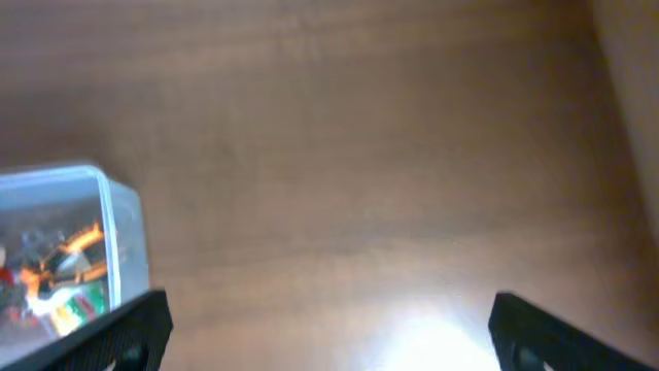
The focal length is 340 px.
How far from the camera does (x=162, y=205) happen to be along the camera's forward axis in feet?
1.393

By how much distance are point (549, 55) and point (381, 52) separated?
0.259 meters

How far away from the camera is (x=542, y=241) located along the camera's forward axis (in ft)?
1.489

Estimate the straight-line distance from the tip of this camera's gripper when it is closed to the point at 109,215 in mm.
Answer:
309

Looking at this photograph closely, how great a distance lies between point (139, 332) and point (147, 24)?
1.660 ft

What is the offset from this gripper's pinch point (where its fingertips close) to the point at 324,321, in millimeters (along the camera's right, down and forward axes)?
(-2, 136, 322)

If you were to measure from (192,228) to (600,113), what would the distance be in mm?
605

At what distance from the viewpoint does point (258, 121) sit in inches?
17.78

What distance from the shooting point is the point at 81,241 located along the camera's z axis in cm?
36.3

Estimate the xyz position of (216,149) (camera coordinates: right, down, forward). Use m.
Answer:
(-0.145, -0.045, 0.441)

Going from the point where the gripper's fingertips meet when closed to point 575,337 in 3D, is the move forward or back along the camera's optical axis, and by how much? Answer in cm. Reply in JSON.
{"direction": "back", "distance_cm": 2.9}

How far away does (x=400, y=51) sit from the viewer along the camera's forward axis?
0.484m

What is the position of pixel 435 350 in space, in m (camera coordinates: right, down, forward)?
(0.138, 0.211, 0.421)

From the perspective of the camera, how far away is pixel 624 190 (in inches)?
18.71

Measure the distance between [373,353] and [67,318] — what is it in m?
0.365

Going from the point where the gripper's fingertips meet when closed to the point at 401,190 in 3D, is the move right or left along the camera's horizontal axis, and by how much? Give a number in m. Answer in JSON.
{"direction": "right", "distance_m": 0.101}

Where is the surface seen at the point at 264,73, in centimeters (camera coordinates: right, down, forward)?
(-8.7, -15.4, 46.3)

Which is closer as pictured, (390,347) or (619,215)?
(390,347)

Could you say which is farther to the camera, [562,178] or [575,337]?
[562,178]

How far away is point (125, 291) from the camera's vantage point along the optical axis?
1.097ft

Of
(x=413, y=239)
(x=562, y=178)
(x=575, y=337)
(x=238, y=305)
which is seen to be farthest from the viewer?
(x=562, y=178)

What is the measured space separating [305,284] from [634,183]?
49.3 centimetres

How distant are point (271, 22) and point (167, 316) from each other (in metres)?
0.469

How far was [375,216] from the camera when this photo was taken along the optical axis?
0.442 m

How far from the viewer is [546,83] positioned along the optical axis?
493 millimetres

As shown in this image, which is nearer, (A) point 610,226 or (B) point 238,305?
(B) point 238,305

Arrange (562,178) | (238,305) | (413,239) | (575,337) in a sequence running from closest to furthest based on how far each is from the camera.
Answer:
(575,337)
(238,305)
(413,239)
(562,178)
